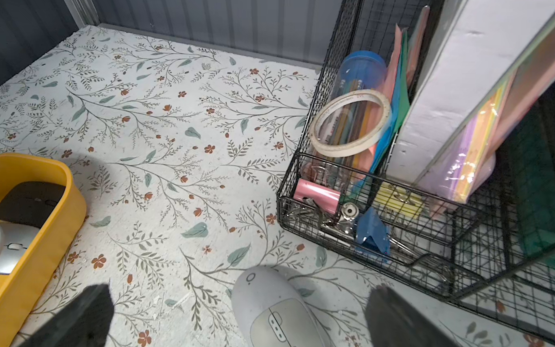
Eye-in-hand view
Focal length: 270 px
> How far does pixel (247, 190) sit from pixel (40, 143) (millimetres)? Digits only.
367
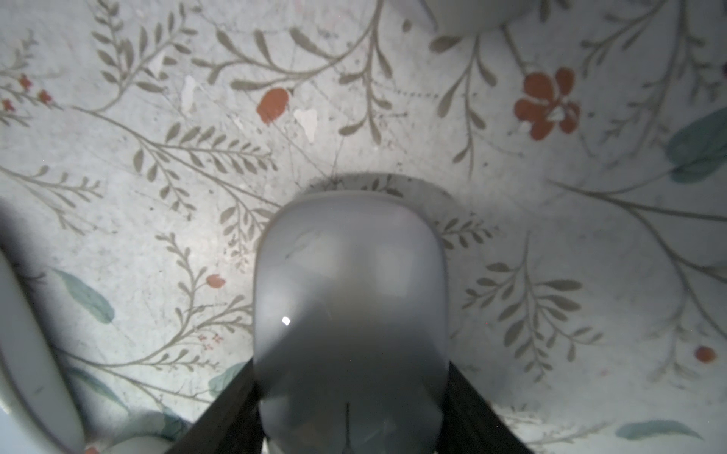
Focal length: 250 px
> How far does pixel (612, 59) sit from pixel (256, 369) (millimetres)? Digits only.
129
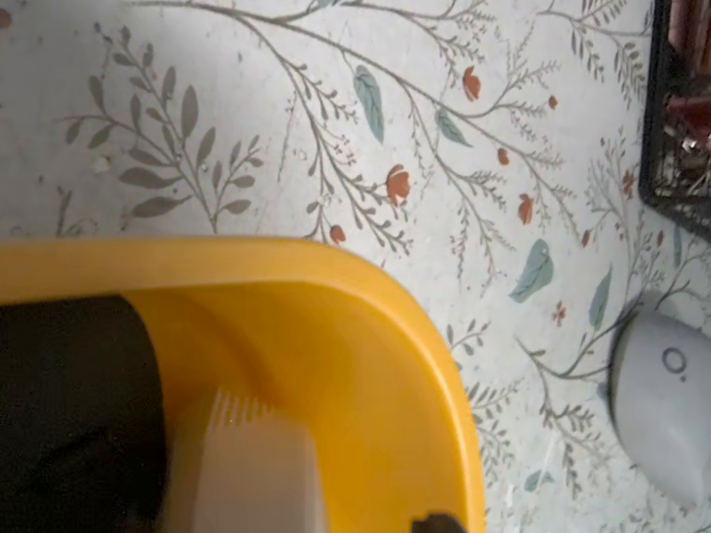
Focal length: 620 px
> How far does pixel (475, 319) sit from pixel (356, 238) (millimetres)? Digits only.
68
